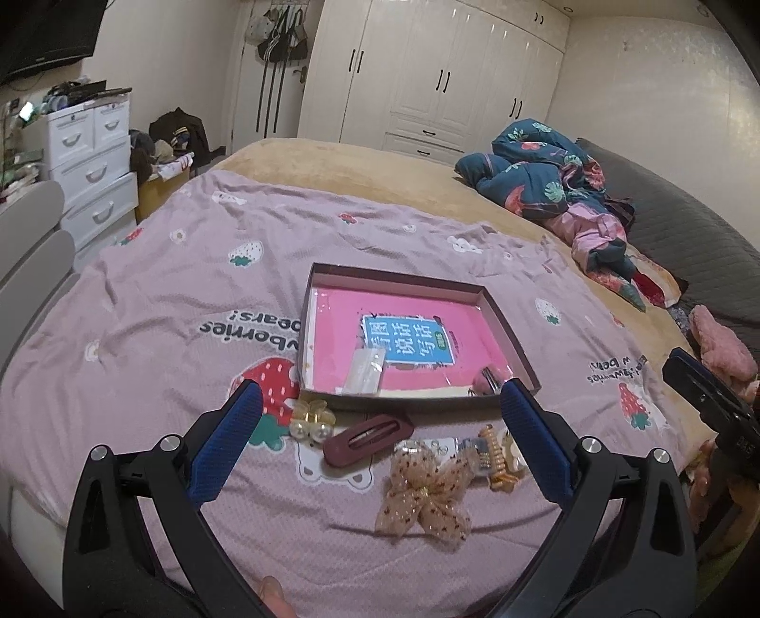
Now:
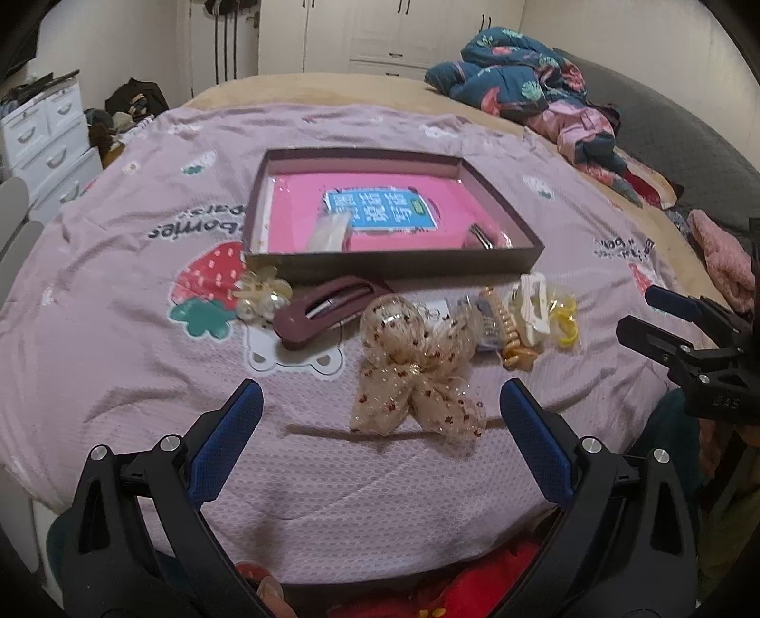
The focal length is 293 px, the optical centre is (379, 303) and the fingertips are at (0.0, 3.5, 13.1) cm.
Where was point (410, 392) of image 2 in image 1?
[420, 509]
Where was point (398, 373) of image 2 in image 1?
[414, 498]
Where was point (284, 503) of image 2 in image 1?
[321, 574]
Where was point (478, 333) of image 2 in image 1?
[475, 467]
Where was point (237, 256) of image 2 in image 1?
[286, 374]
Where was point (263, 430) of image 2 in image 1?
[309, 524]
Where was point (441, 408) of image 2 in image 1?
[440, 520]
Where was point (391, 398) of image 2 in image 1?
[406, 512]
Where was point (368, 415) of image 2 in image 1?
[389, 522]
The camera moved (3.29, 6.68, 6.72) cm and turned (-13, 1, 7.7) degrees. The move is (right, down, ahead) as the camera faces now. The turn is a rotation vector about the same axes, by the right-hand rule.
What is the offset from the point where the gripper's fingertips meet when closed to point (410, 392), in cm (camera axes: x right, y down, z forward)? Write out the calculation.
In image 1: (420, 509)
Lens distortion: too large to triangulate
Depth ≈ 17.3 cm
Right of the camera ≈ 1.9 cm
Down from the camera ≈ 5.5 cm
From the fingertips = (right, down, depth) − fingertips = (1.9, 5.5, 17.3) − (0.0, 3.5, 13.1) = (1.9, 2.0, 4.2) cm
Between the fingers? no
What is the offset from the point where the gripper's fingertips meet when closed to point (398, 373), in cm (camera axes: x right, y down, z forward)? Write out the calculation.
In image 1: (414, 498)
Lens distortion: too large to triangulate
Depth ≈ 17.4 cm
Right of the camera ≈ 1.2 cm
Down from the camera ≈ 4.3 cm
From the fingertips = (right, down, depth) − fingertips = (1.2, 4.3, 17.4) − (0.0, 3.5, 13.1) = (1.2, 0.8, 4.3) cm
Between the fingers? no
